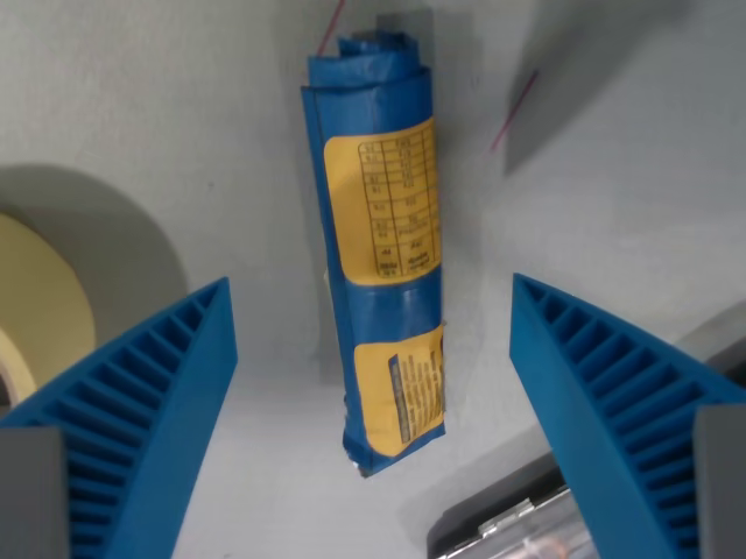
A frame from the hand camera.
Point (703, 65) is 0 inches above the table.
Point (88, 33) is 0 inches above the table.
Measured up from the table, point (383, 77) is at 1 inch.
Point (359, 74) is 1 inch above the table.
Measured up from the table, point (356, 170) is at 1 inch.
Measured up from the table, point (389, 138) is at 1 inch.
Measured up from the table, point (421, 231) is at 1 inch.
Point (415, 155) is 1 inch above the table.
